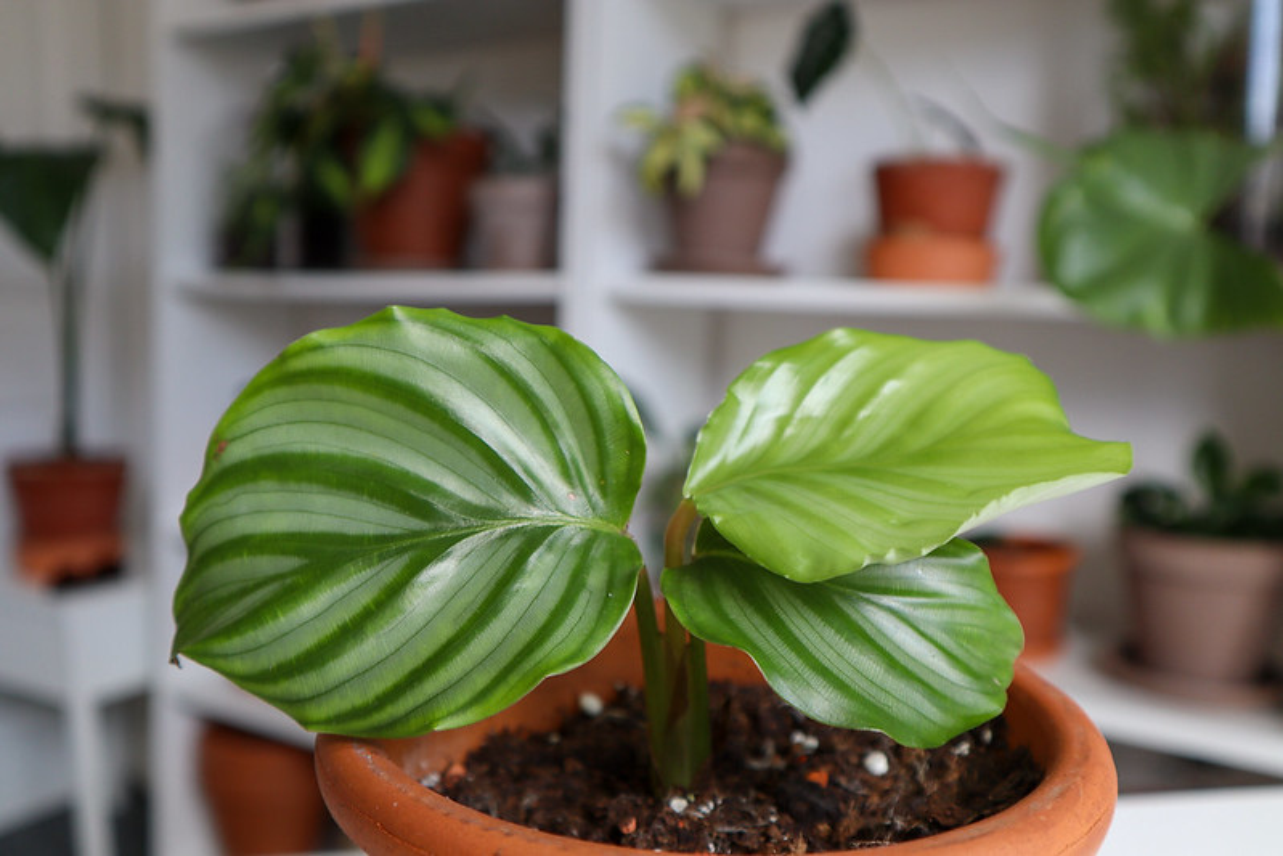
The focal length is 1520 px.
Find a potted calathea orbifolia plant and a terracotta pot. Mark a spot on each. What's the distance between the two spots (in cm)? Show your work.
Potted calathea orbifolia plant: pixel (533, 566), depth ≈ 28.6 cm
Terracotta pot: pixel (458, 831), depth ≈ 26.6 cm
Gap across the image ≈ 4.6 cm
Depth gap = 28.6 - 26.6 = 2.0 cm
Distance = sqrt(gap across the image^2 + depth gap^2) = sqrt(4.6^2 + 2.0^2) = 5.0 cm
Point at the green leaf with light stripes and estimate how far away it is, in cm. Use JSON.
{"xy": [411, 521], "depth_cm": 28.8}
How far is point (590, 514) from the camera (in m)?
0.293
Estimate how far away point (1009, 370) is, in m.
0.308
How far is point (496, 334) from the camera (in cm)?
29.5
